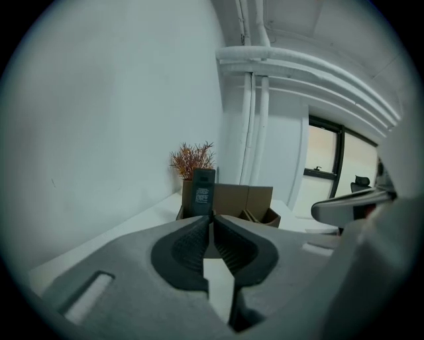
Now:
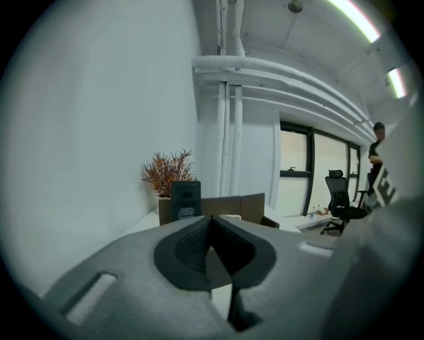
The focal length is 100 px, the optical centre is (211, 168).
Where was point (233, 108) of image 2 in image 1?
[259, 99]
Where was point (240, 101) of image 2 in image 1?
[266, 93]
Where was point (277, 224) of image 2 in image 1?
[279, 217]
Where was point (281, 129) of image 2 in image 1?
[310, 124]
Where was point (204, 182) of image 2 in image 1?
[225, 171]
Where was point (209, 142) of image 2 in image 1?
[233, 133]
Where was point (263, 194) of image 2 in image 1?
[271, 187]
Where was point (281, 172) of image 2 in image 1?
[306, 170]
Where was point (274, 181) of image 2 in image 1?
[297, 179]
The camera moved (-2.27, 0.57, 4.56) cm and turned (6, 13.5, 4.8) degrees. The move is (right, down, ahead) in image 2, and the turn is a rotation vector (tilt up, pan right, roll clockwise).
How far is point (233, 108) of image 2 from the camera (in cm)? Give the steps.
Same point in image 1: (259, 99)
Lens distortion: too large to triangulate
Depth by eye: about 111.8 cm
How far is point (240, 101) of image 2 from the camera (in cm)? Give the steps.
Same point in image 1: (266, 93)
Lens distortion: too large to triangulate
Depth by eye: about 101.1 cm
